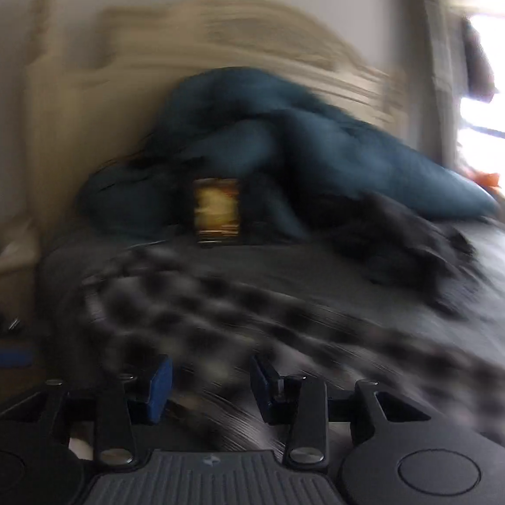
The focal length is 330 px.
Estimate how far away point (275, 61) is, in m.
1.076
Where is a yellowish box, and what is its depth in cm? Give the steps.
Location: (216, 212)
Opposite edges: (216, 178), (217, 241)
Apparent size = sqrt((217 - 216)**2 + (241 - 178)**2) = 63 px
Real size ~ 13.5 cm
Distance = focal length * real size / apparent size = 330 * 13.5 / 63 = 70.7 cm
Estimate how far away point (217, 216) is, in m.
0.668
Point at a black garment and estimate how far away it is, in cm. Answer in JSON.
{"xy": [402, 247], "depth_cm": 50.7}
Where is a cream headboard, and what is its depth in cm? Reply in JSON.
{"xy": [214, 41], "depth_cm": 93.2}
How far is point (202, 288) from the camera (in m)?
0.464
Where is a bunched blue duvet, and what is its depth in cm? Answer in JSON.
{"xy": [280, 146], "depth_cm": 74.5}
